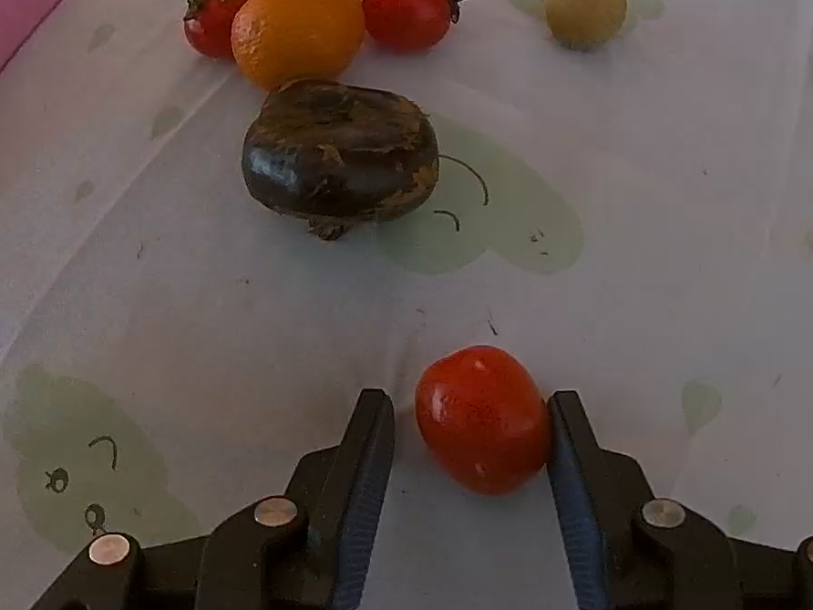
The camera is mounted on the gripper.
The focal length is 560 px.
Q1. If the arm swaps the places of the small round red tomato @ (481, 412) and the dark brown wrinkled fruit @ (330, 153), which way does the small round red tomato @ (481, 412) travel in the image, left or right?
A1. Left

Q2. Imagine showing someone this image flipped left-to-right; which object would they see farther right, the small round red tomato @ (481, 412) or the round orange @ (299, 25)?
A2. The round orange

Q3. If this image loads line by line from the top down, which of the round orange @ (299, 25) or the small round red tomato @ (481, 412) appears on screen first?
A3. The round orange

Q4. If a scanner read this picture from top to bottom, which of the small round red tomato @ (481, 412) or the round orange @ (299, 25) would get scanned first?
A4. The round orange

